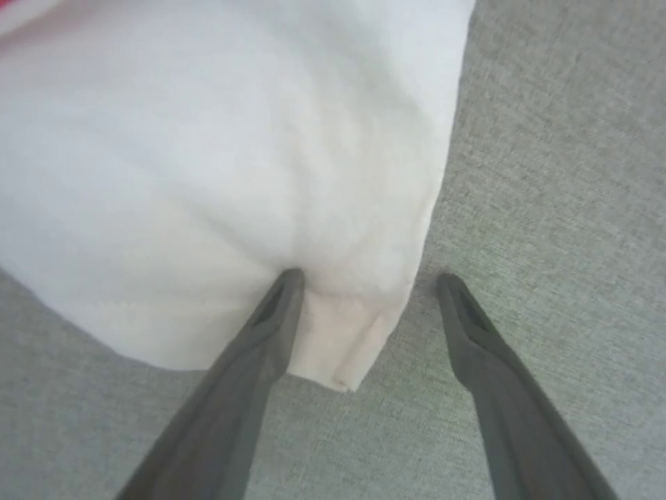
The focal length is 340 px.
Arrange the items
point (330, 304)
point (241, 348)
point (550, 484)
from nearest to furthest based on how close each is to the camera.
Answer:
point (550, 484) < point (241, 348) < point (330, 304)

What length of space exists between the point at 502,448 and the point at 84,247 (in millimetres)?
119

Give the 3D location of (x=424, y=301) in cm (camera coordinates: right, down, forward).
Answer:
(3.0, 1.7, 11.0)

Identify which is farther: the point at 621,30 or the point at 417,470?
the point at 417,470

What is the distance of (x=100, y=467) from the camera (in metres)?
0.119

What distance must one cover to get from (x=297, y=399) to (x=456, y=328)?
0.061 m

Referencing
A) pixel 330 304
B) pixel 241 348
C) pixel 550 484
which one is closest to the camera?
pixel 550 484

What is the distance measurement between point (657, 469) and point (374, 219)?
149mm

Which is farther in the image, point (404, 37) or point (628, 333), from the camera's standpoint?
point (628, 333)

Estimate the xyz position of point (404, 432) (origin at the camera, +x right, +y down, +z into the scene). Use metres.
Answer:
(0.026, 0.065, 0.119)

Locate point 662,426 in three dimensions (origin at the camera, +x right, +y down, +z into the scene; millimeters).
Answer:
(124, 67, 116)

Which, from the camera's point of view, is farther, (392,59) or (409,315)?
(409,315)

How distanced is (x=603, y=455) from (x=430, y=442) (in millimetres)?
66

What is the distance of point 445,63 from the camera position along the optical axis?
0.087 meters

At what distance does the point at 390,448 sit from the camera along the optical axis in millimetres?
119

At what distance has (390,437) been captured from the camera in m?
0.119

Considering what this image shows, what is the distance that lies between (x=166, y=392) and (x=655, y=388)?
174 mm

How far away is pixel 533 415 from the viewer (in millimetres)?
61

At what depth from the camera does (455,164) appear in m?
0.097

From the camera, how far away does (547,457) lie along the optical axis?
0.054m

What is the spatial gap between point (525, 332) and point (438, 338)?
0.096ft

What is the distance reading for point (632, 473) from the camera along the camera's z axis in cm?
11.9

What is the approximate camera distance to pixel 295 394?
0.381ft
